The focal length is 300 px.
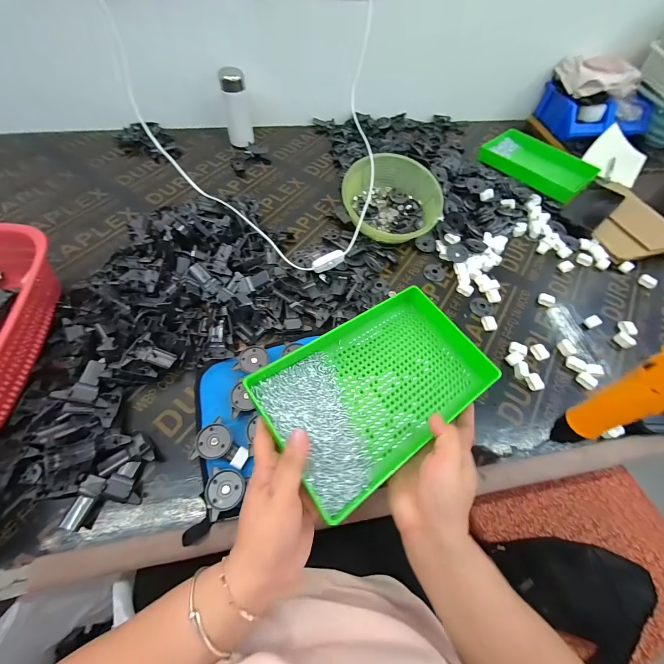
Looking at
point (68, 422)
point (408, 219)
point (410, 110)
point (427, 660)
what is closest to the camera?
point (427, 660)

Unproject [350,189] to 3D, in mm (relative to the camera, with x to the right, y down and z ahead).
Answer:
(37, -286, 609)

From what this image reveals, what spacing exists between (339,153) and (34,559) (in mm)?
885

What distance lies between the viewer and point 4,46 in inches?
30.15

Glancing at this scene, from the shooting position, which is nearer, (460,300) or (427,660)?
(427,660)

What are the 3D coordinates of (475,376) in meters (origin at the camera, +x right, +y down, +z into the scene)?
(0.170, 0.053, 0.362)

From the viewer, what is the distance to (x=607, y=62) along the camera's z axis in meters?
0.80

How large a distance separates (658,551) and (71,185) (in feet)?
4.69

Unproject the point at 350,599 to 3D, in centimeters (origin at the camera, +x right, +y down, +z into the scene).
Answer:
(1.7, 25.7, 29.4)

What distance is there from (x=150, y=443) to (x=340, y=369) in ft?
0.86

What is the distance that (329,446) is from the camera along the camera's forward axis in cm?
29.3

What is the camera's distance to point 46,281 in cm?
45.1

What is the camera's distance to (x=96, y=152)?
719 millimetres

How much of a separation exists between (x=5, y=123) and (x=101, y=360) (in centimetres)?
92.5

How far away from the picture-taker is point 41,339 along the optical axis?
443mm

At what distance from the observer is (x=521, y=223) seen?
0.66 metres

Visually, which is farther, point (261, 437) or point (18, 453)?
point (18, 453)

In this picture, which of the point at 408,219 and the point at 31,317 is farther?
the point at 408,219

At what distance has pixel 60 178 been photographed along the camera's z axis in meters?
0.66

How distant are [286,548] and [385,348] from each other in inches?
8.73

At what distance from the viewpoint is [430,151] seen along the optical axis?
782 millimetres

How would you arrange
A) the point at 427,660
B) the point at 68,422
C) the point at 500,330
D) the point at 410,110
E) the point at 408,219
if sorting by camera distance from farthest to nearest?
the point at 410,110
the point at 408,219
the point at 500,330
the point at 68,422
the point at 427,660

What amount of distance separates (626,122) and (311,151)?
84.4cm
